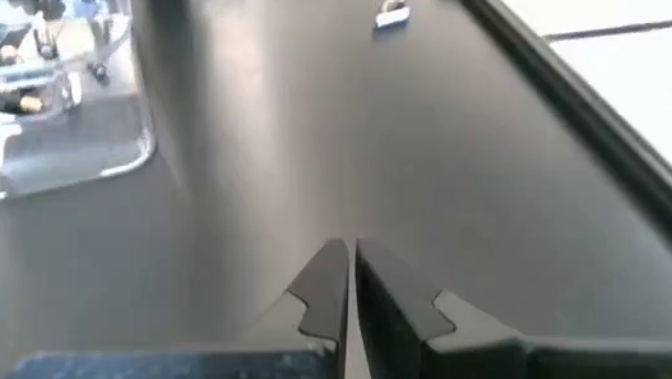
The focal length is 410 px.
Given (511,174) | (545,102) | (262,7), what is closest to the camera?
(511,174)

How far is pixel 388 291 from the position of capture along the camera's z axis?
0.077 meters

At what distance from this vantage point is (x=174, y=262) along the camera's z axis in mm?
264

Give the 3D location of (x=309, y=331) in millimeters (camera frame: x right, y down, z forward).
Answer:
(-4, 22, 63)

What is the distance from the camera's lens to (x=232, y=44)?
420mm

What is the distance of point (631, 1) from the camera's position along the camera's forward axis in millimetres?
2481

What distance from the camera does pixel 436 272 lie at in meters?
0.280

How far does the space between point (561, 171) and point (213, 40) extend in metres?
0.351

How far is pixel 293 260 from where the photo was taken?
0.900ft

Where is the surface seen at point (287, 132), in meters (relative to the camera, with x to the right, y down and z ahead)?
(-0.042, -0.049, 0.348)

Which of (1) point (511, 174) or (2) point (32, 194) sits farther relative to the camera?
(1) point (511, 174)

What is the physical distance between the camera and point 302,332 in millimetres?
63

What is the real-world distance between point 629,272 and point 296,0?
0.421 meters

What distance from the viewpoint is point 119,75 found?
0.373m

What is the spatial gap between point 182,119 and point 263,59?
0.111 meters

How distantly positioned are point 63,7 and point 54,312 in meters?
0.343

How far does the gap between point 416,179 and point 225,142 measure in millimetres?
158

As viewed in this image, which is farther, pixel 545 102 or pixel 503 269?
pixel 545 102

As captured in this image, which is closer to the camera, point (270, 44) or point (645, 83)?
point (270, 44)

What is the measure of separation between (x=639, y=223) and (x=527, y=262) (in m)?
0.104

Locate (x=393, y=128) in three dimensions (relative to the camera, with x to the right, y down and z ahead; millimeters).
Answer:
(50, -54, 363)

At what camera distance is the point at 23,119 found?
1.075 ft

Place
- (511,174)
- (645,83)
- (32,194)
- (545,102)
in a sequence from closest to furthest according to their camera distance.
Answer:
1. (32,194)
2. (511,174)
3. (545,102)
4. (645,83)
